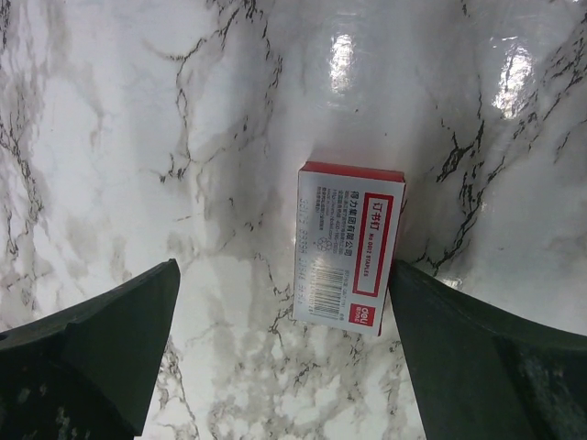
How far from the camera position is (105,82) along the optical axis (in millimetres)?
153

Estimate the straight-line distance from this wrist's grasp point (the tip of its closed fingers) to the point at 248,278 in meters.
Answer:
0.03

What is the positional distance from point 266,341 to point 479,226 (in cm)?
11.6

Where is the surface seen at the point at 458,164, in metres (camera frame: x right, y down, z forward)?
(0.058, -0.021, 0.128)

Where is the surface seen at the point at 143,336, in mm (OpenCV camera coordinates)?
(-49, 37, 115)

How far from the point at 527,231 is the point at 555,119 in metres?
0.04

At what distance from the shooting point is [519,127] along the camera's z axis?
0.12 m

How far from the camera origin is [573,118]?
0.11m

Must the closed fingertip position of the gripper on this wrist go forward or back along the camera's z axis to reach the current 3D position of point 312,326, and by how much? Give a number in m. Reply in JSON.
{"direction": "forward", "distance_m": 0.026}

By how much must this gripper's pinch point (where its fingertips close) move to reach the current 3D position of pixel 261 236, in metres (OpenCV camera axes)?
(-0.010, -0.013, 0.013)

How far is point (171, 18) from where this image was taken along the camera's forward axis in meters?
0.14

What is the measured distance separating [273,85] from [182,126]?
4.5cm

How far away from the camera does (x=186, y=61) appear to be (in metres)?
0.14

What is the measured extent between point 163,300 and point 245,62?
0.307ft

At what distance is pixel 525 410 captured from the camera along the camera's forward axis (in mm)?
62

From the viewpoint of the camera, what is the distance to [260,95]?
13.7 cm

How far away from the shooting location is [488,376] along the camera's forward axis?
0.234 ft

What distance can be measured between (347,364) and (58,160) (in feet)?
0.58

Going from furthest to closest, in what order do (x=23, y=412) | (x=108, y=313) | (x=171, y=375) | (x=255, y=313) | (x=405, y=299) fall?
(x=171, y=375)
(x=255, y=313)
(x=405, y=299)
(x=108, y=313)
(x=23, y=412)

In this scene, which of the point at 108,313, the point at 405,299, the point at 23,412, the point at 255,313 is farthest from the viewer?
the point at 255,313

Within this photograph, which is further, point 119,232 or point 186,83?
point 119,232

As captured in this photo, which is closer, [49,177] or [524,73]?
[524,73]

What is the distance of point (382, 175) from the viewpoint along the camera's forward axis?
0.13 m

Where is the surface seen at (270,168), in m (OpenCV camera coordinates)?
(-0.011, -0.022, 0.148)

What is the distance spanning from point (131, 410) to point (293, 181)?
0.318 feet

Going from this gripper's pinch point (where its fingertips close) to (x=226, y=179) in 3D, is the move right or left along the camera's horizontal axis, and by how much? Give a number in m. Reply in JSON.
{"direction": "left", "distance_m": 0.025}
